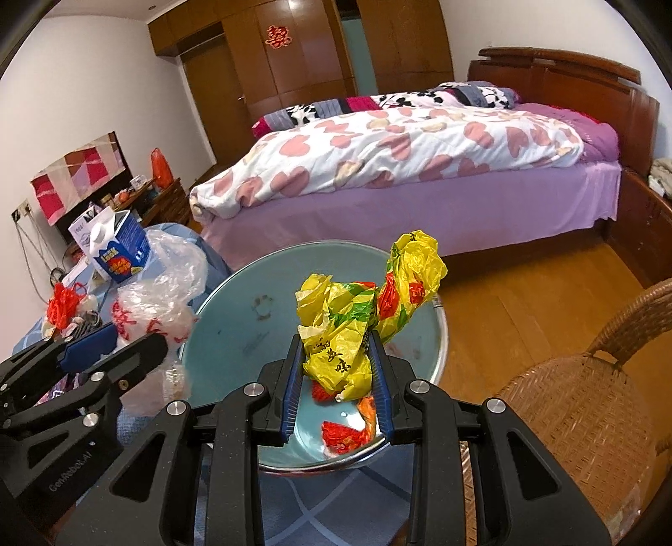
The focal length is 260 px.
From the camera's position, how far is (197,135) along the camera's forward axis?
10.178ft

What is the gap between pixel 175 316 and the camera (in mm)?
121

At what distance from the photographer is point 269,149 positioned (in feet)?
2.370

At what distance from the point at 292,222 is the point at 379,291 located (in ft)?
2.179

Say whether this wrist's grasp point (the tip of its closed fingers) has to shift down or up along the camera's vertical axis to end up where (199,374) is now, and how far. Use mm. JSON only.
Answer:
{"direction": "down", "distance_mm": 53}

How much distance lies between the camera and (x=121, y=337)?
0.111m

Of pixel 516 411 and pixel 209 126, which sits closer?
pixel 516 411

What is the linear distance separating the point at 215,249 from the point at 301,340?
2.649ft

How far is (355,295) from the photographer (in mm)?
123

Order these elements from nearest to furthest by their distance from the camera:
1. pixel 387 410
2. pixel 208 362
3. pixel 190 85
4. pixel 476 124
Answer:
pixel 387 410 → pixel 208 362 → pixel 476 124 → pixel 190 85

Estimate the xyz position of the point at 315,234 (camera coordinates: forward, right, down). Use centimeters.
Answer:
(77.9, -5.2, -12.4)

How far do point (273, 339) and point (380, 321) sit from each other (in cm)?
22.8

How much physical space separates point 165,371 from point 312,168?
65.4 cm

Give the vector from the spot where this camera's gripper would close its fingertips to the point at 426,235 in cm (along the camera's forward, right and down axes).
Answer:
(2.5, 5.8, -6.1)

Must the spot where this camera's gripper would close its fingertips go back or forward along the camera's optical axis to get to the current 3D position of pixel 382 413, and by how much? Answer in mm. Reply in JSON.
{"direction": "back", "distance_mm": 54}

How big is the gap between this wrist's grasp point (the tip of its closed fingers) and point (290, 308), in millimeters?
191

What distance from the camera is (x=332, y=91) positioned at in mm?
2547

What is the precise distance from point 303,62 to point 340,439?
3.387 metres

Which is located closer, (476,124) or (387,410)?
(387,410)

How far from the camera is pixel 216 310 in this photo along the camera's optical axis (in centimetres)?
24.6

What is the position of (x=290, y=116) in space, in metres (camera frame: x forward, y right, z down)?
(1.361, -0.254, -0.972)

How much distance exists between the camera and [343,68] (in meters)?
2.347

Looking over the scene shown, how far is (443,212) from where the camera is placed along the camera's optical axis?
0.737 m

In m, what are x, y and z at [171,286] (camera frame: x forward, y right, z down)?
(0.134, -0.096, 0.007)

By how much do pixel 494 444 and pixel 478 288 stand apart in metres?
1.005

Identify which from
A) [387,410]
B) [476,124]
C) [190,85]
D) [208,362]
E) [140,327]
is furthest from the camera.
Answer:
[190,85]
